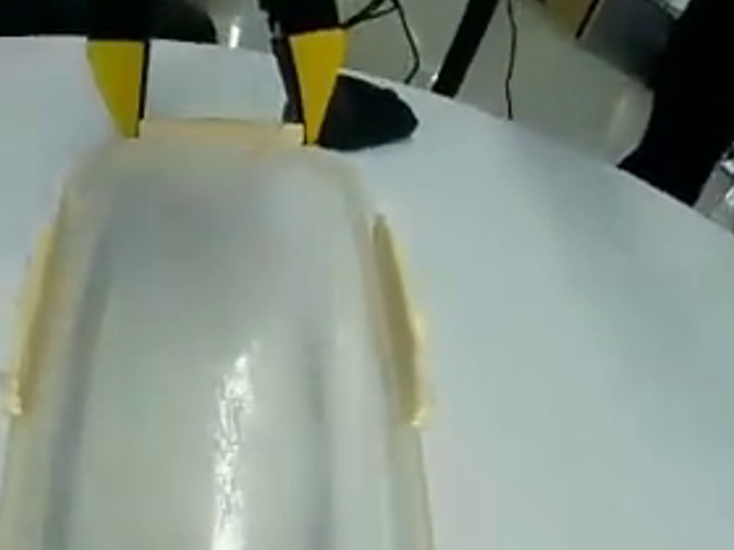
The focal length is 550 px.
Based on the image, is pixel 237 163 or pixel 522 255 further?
pixel 522 255

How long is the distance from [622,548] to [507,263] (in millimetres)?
190

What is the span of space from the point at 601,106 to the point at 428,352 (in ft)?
10.694

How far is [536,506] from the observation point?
25.2 centimetres

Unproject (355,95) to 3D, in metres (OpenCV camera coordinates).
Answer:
(-0.002, -0.129, 0.385)

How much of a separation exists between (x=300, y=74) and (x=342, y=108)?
0.182 m

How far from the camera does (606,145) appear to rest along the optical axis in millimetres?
2611

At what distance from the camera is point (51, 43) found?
381 millimetres

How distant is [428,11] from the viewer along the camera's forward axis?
2.533 metres

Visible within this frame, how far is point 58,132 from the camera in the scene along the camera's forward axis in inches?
12.03

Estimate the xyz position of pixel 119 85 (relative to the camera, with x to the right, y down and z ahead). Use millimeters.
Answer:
(-82, -72, 177)

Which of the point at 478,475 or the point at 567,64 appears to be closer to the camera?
the point at 478,475

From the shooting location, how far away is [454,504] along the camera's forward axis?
235mm

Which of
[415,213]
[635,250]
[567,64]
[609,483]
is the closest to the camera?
[609,483]

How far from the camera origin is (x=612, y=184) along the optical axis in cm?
53.2

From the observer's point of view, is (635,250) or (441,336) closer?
(441,336)

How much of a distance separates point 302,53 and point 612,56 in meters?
4.603

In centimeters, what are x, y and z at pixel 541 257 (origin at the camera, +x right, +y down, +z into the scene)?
(12.6, -1.6, 38.5)

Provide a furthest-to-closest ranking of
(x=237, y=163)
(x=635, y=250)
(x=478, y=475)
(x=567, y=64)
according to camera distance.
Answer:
(x=567, y=64) → (x=635, y=250) → (x=478, y=475) → (x=237, y=163)

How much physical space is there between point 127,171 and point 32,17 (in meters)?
0.713

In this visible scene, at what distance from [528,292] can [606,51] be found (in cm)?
444.1

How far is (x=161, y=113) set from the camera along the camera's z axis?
13.62 inches

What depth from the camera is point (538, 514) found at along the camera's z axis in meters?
0.249
